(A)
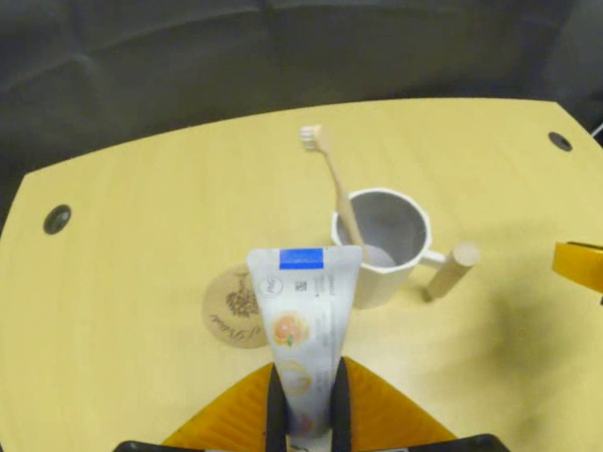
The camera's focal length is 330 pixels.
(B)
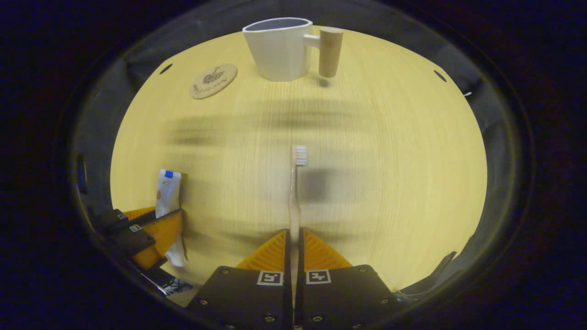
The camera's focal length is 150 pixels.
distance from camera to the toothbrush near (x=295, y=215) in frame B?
It's roughly 15.6 cm from the lens.
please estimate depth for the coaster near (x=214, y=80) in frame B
About 18.6 cm.
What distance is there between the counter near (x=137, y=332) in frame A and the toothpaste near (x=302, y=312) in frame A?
Close to 31.3 cm.
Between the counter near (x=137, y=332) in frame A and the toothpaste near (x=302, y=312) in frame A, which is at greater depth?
That would be the counter.
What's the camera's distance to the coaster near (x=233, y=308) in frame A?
The camera is 34.6 cm from the coaster near (x=233, y=308) in frame A.
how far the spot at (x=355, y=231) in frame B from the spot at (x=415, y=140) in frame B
It comes to 16.5 cm.
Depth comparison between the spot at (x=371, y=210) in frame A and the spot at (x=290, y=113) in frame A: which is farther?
The spot at (x=290, y=113) in frame A is farther.
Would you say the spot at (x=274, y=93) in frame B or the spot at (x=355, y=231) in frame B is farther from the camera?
It would be the spot at (x=274, y=93) in frame B.
